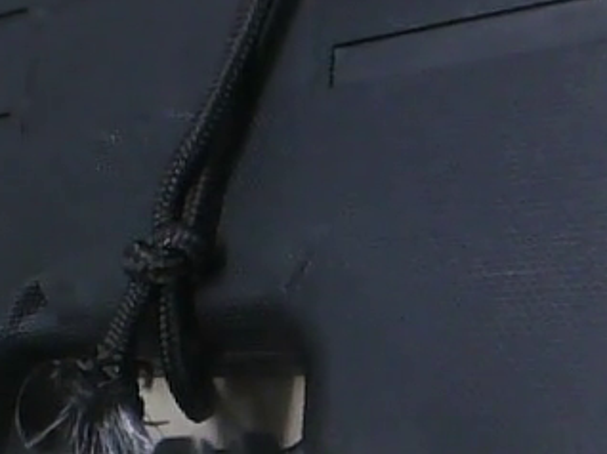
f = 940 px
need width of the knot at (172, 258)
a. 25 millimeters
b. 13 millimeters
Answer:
b
